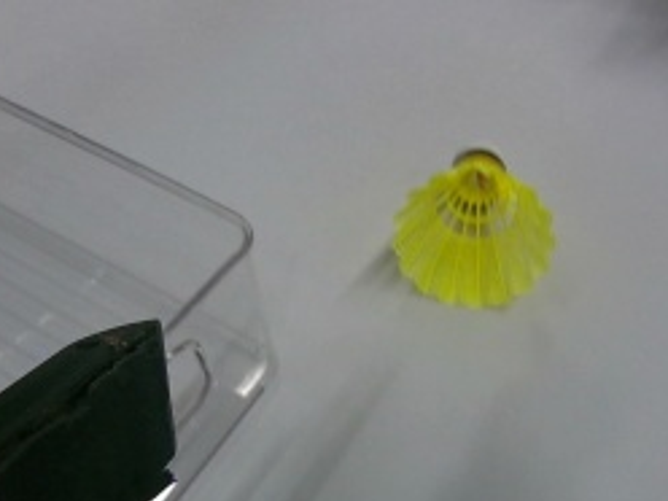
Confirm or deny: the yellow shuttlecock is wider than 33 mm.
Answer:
yes
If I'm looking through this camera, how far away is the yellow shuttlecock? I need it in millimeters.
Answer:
256 mm
